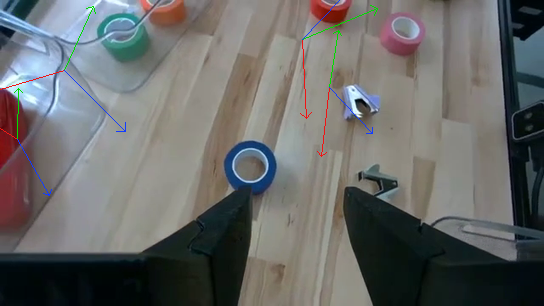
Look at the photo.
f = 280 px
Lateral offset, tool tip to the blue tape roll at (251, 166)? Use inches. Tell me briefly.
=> Should be 1.5 inches left.
